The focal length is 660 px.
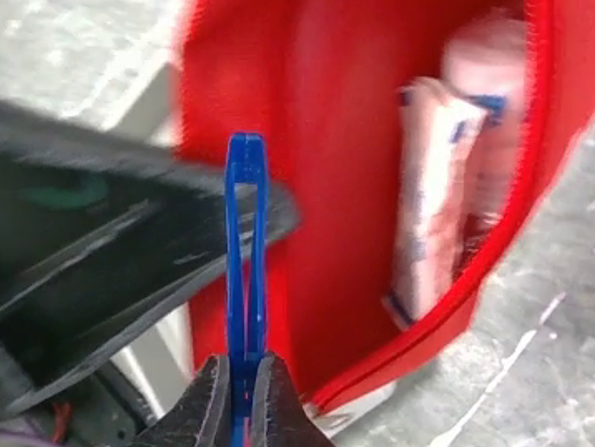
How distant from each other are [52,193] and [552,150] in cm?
10.9

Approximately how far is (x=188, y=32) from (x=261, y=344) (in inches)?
2.67

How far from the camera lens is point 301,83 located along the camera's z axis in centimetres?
16.4

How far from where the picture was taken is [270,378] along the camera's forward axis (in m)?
0.122

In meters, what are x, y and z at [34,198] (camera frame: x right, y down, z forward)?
(-0.060, -0.006, 0.148)

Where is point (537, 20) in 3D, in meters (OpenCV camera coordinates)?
(0.043, -0.036, 0.121)

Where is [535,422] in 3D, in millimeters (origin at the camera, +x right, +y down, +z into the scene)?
(113, 94, 305)

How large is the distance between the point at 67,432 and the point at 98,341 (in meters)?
0.347

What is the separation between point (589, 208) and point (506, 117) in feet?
0.490

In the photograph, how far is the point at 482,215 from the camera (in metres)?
0.183

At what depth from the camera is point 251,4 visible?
0.143 meters

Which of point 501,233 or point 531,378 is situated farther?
point 531,378

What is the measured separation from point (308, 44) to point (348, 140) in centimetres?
2.9

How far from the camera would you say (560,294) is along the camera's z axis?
0.996ft

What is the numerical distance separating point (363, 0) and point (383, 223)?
6.3 centimetres

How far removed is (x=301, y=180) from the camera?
17.3 cm

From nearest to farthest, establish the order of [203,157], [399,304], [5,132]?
1. [5,132]
2. [203,157]
3. [399,304]

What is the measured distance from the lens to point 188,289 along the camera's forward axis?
0.162m

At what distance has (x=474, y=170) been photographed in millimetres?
179

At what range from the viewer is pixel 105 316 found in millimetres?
161

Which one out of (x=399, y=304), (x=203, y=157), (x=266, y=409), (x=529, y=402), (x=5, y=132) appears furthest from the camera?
(x=529, y=402)

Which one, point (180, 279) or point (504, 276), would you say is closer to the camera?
point (180, 279)

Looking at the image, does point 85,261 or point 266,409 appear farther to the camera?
point 85,261
